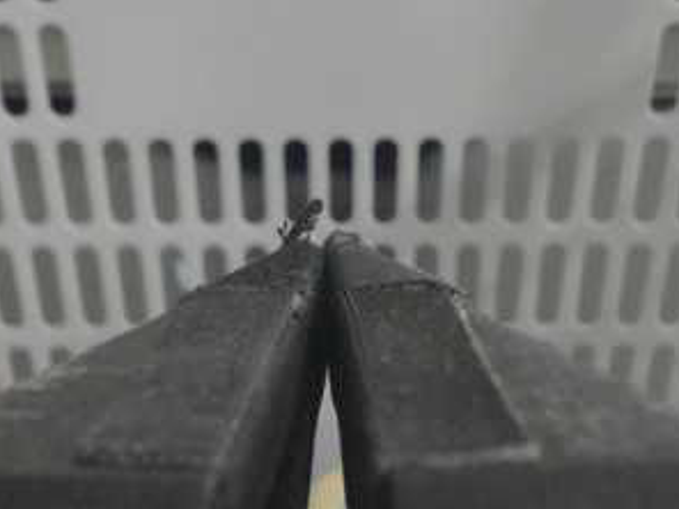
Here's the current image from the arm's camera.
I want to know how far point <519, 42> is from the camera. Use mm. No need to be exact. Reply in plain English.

It's 442 millimeters away.

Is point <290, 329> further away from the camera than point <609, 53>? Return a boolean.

false

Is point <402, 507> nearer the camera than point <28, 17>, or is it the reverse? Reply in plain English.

Going with point <402, 507>.

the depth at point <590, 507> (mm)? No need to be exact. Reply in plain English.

I'd estimate 78 millimeters.

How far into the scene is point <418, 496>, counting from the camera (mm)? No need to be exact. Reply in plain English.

80 millimeters or so.

